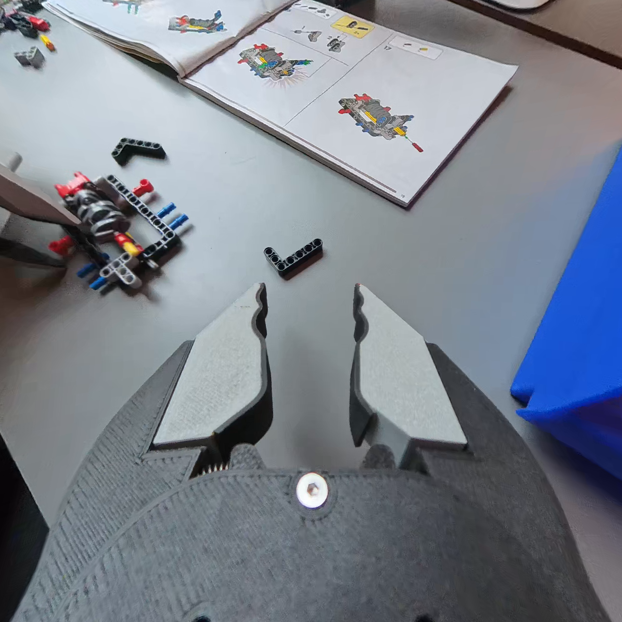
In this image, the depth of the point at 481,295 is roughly 179 millimetres.
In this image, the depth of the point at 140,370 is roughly 169 millimetres.
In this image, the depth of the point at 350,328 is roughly 174 millimetres.
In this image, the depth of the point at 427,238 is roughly 197 millimetres.
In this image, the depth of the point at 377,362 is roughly 84 millimetres.
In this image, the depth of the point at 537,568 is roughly 41 millimetres.
